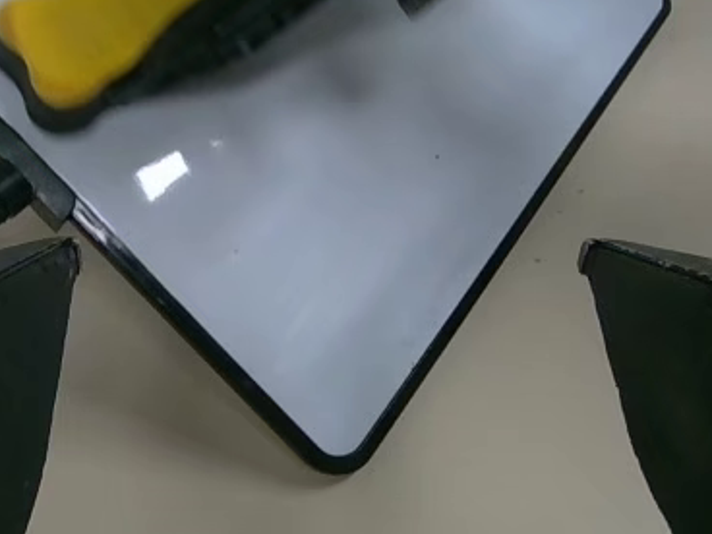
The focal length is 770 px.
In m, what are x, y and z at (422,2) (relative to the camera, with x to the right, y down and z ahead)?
(0.018, -0.070, 0.200)

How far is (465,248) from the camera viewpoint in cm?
25.2

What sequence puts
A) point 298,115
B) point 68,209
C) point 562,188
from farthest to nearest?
point 562,188 > point 298,115 > point 68,209

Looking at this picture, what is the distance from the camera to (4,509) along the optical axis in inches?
2.89

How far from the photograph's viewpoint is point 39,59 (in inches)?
7.04

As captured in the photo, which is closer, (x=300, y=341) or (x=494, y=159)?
(x=300, y=341)

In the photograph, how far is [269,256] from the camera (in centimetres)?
21.4

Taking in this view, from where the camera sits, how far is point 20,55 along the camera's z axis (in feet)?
0.58

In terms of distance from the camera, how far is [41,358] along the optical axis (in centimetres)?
8.6

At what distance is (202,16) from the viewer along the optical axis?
19.9 cm

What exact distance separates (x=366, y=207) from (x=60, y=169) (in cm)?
9.2

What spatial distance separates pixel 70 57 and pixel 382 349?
0.388ft

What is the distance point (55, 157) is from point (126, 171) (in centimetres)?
1.9

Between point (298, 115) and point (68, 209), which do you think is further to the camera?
point (298, 115)

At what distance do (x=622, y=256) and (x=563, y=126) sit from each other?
8.02 inches

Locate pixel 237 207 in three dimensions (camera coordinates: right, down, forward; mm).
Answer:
(-33, -17, 211)

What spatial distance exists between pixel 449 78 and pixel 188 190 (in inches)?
4.35

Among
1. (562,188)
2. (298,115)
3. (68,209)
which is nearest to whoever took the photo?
(68,209)

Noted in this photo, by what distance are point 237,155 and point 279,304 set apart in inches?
1.73

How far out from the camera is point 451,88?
10.52 inches

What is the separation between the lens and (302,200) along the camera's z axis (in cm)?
22.4

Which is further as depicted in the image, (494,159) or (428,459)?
(494,159)

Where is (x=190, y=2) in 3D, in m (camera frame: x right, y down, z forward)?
(-0.045, -0.073, 0.202)
